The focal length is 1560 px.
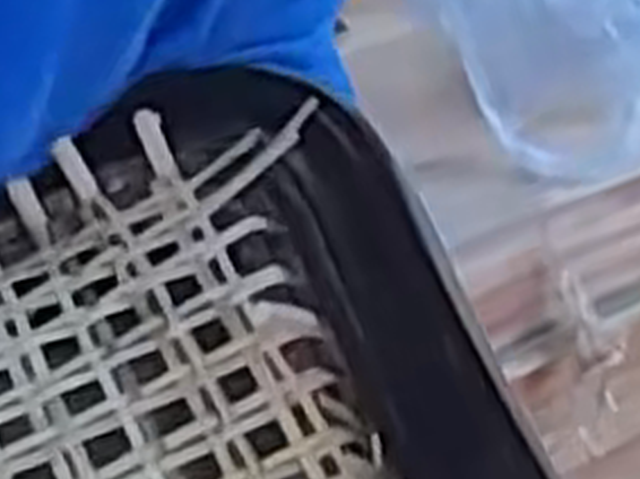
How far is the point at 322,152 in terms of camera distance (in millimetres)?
365

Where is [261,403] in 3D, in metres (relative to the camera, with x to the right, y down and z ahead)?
(-0.012, 0.035, 0.334)

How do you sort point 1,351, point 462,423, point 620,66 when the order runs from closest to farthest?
point 462,423, point 1,351, point 620,66

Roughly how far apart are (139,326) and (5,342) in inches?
1.19

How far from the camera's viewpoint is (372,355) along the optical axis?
0.33m

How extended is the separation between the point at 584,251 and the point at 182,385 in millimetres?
289

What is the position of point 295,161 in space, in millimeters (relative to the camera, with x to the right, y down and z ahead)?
(-6, -18, 367)

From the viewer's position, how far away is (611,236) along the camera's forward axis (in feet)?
2.02

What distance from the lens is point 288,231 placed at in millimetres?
363

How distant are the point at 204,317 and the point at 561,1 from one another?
0.26 meters

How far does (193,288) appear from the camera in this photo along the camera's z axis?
35.7 cm

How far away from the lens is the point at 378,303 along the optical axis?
0.34 meters

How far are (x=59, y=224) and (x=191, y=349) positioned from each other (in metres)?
0.05

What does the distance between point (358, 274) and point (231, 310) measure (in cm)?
2.9

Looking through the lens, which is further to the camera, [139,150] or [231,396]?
[139,150]

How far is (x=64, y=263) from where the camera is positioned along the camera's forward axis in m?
0.37

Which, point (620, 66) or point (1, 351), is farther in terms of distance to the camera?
point (620, 66)

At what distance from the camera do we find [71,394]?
34.4cm

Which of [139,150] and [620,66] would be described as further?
[620,66]

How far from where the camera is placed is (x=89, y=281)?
0.36 metres

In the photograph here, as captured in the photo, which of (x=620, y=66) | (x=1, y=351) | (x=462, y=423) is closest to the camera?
(x=462, y=423)

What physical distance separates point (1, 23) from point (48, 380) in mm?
90

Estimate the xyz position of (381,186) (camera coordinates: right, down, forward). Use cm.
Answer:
(1.4, -1.2, 35.4)
